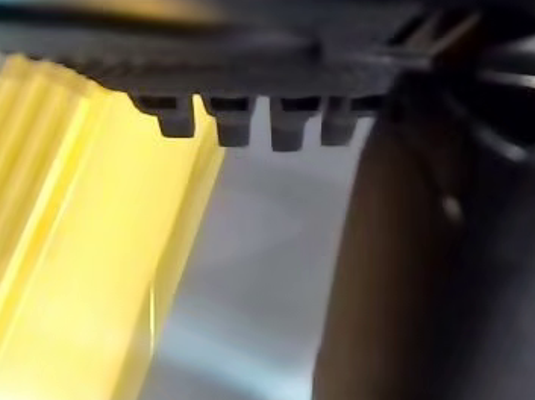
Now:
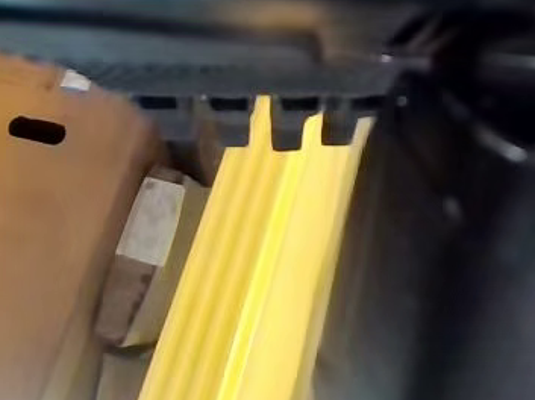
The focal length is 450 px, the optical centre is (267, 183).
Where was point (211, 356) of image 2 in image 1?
[13, 176]
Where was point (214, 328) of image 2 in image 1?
[18, 141]
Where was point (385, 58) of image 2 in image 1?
on the gripper
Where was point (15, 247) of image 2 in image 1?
out of view
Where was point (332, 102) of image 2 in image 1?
on the gripper
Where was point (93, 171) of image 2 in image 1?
out of view
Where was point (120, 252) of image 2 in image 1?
out of view
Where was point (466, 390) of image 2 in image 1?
on the gripper
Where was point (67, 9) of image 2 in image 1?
on the gripper
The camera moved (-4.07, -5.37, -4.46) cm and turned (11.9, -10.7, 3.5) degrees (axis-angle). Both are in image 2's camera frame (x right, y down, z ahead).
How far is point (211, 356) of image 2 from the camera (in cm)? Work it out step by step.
Same point in image 1: (13, 176)
Lens distortion: small
Corrected for the turn = (13, 176) rotated by (-11.9, 10.7, -3.5) degrees = (113, 280)
Parallax in x = 113 - 211 = -98 px
Pixels from centre = 113 - 267 = -154 px
Depth = (focal length * move right - pixels from centre * move ahead) / parallax = (450 * (-4.07) - (-154) * (-4.46)) / (-98) = (-1831.5 - 686.84) / (-98) = -2518.34 / (-98) = 25.7 cm
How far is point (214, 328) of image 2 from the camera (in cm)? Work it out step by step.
Same point in image 1: (18, 141)
Lens distortion: small
Corrected for the turn = (18, 141) rotated by (-11.9, 10.7, -3.5) degrees = (119, 246)
Parallax in x = 119 - 214 = -95 px
Pixels from centre = 119 - 267 = -148 px
Depth = (focal length * move right - pixels from centre * move ahead) / parallax = (450 * (-4.07) - (-148) * (-4.46)) / (-95) = (-1831.5 - 660.08) / (-95) = -2491.58 / (-95) = 26.2 cm
